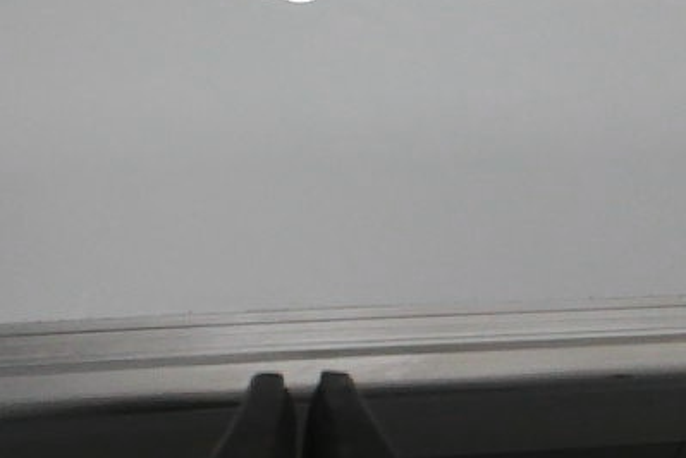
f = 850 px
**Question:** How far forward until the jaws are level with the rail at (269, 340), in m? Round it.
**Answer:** 0.06 m.

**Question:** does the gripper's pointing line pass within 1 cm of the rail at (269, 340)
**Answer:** No.

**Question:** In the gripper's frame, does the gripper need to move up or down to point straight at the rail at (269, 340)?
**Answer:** Down.

